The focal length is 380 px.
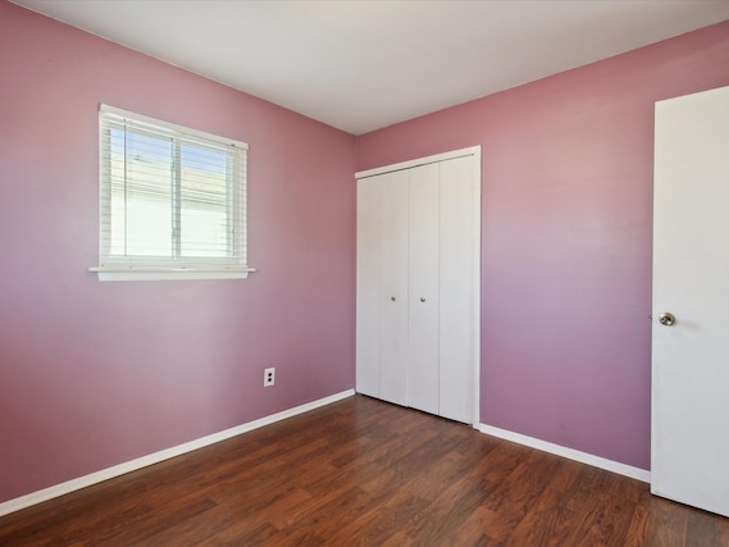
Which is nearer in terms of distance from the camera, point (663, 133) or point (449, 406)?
point (663, 133)

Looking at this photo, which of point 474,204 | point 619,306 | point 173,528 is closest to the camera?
point 173,528

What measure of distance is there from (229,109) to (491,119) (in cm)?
182

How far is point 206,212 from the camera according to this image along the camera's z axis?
2.49 metres

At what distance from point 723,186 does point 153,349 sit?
308 cm

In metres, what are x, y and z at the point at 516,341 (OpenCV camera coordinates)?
(1.03, 0.46, 2.56)

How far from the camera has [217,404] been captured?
2.54 metres

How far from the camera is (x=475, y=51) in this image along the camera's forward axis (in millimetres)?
2139

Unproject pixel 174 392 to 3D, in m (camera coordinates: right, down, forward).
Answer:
(-1.17, 0.74, 2.34)

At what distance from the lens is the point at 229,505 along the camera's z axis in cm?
185

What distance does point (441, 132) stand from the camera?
2934 millimetres

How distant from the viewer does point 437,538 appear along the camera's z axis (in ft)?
5.35

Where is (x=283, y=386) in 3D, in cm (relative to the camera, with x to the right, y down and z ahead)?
(-63, 87, 293)

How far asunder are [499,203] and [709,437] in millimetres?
1676

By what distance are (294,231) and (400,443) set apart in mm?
1740

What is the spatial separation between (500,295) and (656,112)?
132cm

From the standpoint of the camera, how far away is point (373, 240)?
3.39 meters

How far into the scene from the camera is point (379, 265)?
3.35 m

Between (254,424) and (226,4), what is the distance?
255 centimetres

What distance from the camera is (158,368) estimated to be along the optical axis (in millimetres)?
2264

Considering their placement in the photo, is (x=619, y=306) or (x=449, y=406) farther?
(x=449, y=406)

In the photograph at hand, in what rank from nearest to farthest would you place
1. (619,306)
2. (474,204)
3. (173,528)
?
(173,528) → (619,306) → (474,204)
